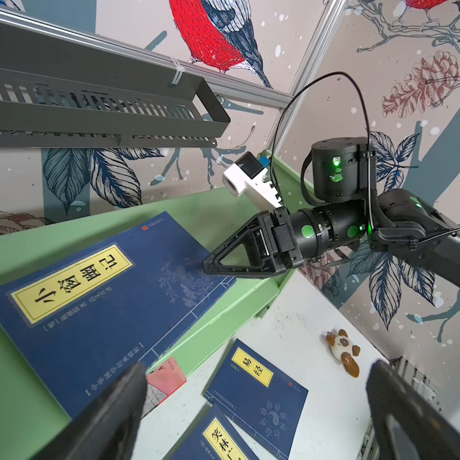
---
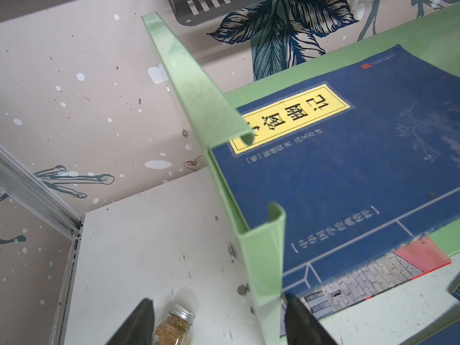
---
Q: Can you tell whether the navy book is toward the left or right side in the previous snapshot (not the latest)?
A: Left
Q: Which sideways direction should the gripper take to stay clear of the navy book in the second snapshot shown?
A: Left
